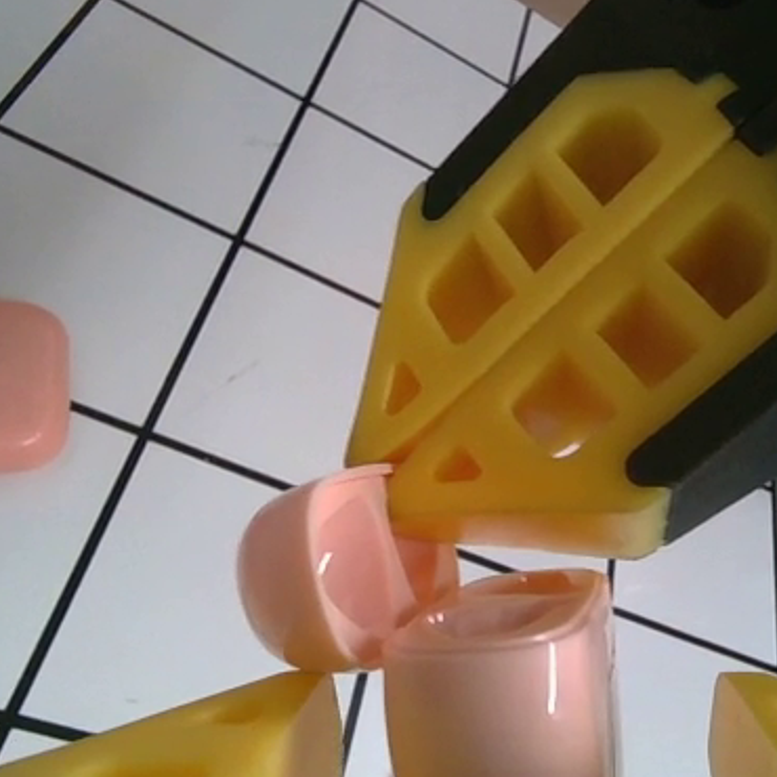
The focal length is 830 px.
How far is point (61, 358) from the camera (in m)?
0.274
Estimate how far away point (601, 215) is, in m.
0.096
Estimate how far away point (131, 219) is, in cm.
33.0
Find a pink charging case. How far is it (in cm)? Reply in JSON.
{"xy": [498, 664], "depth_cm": 7.2}
